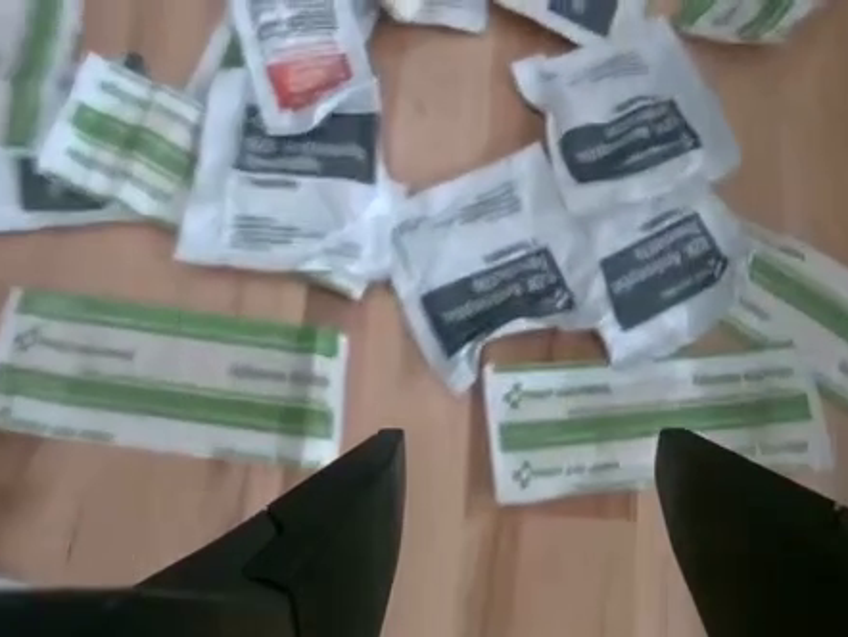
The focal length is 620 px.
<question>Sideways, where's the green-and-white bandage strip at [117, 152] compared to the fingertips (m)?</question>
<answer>0.103 m left, approximately.</answer>
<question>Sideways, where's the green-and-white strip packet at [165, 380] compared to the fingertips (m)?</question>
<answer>0.087 m left, approximately.</answer>
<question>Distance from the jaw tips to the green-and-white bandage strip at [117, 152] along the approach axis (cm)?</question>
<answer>Looks like 6.6 cm.</answer>
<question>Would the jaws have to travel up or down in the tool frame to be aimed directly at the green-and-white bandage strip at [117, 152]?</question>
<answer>Go up.</answer>
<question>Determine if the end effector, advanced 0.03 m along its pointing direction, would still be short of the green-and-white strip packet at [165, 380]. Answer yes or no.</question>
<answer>yes</answer>
